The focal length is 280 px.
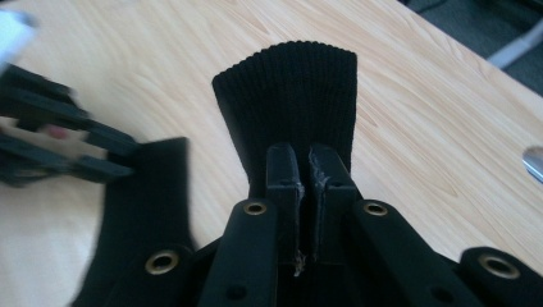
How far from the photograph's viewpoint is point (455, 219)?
0.25m

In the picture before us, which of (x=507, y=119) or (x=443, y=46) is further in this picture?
(x=443, y=46)

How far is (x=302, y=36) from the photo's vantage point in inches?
13.92

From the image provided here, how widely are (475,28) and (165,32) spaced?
149.5 centimetres

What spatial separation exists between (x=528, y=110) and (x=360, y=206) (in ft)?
1.23

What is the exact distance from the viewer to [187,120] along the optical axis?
283mm

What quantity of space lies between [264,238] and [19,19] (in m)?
0.18

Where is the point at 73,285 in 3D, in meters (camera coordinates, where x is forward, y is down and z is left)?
(0.208, 0.100, 0.148)

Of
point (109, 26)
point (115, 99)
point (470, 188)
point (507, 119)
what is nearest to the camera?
point (470, 188)

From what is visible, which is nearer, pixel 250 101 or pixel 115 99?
pixel 250 101

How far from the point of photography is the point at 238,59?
0.33 meters

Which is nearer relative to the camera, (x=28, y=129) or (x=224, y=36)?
(x=28, y=129)

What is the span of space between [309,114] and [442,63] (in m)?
0.34

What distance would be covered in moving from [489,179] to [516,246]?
6.3 cm

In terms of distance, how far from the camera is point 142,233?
0.739 ft

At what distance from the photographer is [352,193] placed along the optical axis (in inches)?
2.94

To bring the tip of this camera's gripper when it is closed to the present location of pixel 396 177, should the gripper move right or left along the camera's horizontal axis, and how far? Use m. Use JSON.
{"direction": "right", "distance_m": 0.112}

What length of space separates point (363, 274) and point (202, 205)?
0.20m

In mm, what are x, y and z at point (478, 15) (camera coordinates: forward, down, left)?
(1332, -663, -999)

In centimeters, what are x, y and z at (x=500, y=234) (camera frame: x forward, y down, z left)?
(24.7, 7.3, -20.5)

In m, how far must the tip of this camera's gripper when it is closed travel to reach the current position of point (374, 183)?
0.18

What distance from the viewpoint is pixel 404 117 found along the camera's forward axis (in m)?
0.30

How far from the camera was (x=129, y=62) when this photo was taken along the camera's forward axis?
1.035 feet

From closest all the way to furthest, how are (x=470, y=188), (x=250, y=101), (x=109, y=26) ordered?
(x=250, y=101) < (x=470, y=188) < (x=109, y=26)

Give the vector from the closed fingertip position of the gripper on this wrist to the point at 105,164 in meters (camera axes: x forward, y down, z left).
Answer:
(0.105, 0.002, 0.139)

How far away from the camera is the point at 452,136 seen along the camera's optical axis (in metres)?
0.29

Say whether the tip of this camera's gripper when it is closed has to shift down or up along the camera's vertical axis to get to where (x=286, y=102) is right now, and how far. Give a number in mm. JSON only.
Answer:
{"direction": "up", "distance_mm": 25}
